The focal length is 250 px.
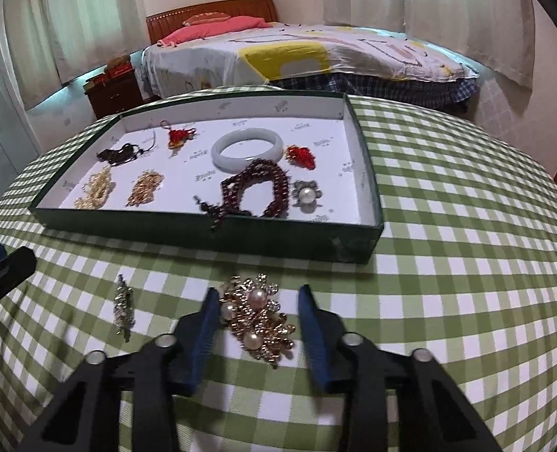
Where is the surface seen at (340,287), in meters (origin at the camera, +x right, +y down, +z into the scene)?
(0.035, 0.034, 0.131)

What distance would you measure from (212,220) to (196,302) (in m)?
0.05

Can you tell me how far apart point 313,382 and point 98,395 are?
9.2 centimetres

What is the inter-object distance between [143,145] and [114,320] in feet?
0.76

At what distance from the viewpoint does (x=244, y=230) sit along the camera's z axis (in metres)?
0.13

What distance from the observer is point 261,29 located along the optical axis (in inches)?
52.24

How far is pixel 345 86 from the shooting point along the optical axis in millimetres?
524

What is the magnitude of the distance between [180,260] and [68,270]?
0.11m

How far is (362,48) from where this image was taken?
54.7 centimetres

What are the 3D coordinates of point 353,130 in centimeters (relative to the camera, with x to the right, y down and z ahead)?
(7.0, -8.7, 20.3)

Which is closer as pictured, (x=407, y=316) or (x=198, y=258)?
(x=407, y=316)

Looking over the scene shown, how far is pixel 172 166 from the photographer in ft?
0.73

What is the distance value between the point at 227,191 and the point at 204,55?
1.840 ft

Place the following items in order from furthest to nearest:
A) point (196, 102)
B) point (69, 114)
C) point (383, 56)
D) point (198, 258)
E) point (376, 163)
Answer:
point (69, 114) > point (383, 56) > point (196, 102) > point (376, 163) > point (198, 258)

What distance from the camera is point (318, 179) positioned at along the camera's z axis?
0.19 metres

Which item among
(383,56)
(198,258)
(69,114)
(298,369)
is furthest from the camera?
(69,114)

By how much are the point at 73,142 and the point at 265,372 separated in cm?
54.4

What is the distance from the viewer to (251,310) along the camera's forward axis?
0.12m

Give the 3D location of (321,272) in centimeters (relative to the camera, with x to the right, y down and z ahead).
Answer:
(2.5, 2.7, 13.8)

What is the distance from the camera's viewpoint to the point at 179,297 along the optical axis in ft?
0.43

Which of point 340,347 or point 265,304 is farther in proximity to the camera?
point 265,304

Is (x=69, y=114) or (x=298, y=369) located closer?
(x=298, y=369)

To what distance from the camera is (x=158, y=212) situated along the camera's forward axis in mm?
127
